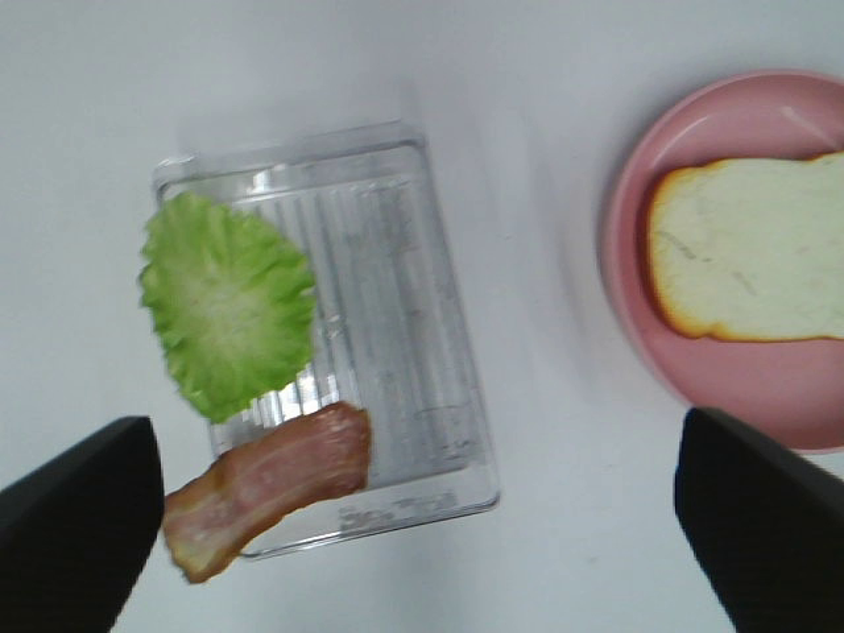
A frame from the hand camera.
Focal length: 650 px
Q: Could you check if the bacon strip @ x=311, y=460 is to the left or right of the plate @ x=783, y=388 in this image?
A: Left.
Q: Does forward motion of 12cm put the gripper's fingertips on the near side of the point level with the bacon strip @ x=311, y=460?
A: Yes.
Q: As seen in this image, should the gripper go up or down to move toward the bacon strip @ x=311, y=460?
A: Down.
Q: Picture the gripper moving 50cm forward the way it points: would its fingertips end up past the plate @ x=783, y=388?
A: Yes.
